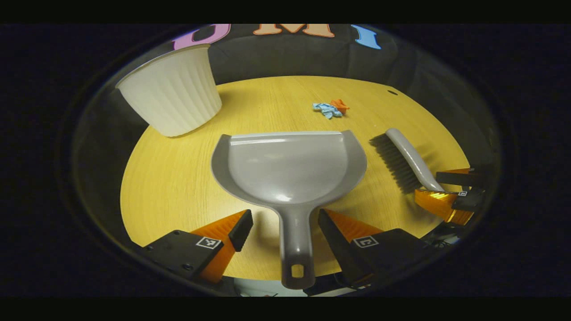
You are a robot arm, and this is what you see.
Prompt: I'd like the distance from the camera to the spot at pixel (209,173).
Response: 20.0 centimeters

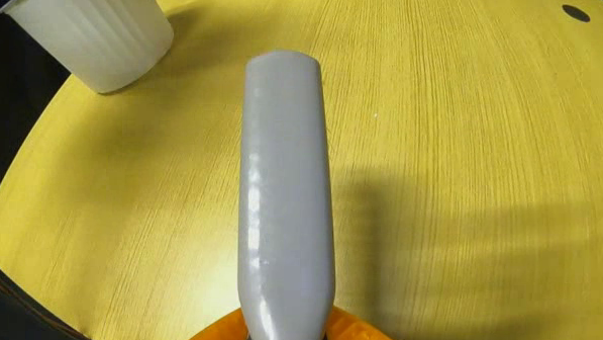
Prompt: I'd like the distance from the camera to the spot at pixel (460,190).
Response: 19.1 centimeters

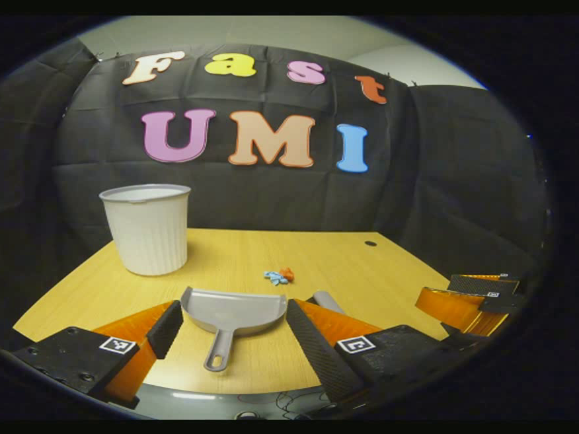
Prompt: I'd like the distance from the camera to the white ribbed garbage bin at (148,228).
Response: 30.7 centimeters

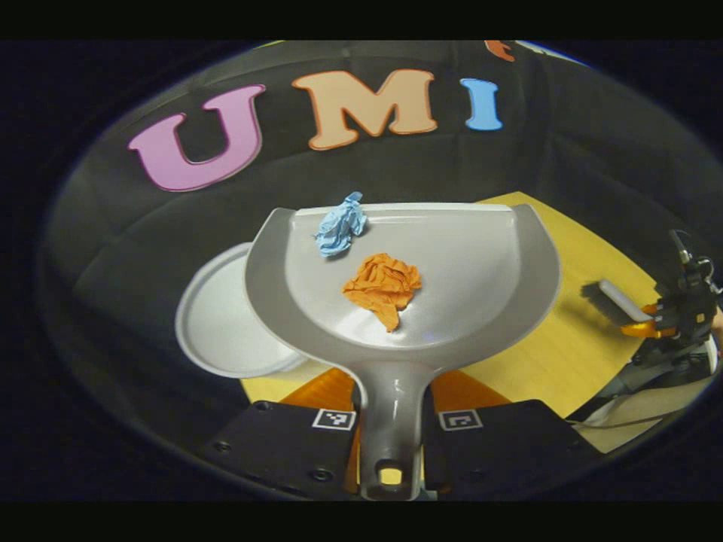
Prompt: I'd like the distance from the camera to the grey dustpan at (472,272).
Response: 15.8 centimeters

